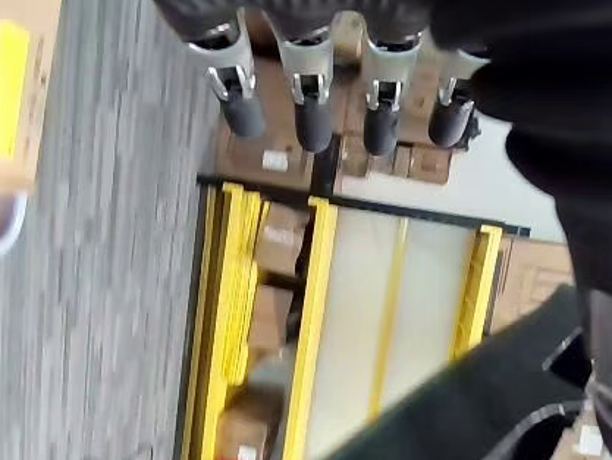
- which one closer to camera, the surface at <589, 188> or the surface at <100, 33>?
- The surface at <589, 188>.
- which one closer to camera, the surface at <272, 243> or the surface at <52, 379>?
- The surface at <52, 379>.
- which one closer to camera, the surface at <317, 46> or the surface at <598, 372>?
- The surface at <598, 372>.
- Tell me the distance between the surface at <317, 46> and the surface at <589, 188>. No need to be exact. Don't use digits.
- Nine centimetres.
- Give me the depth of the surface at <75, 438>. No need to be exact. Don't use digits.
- One hundred forty-four centimetres.
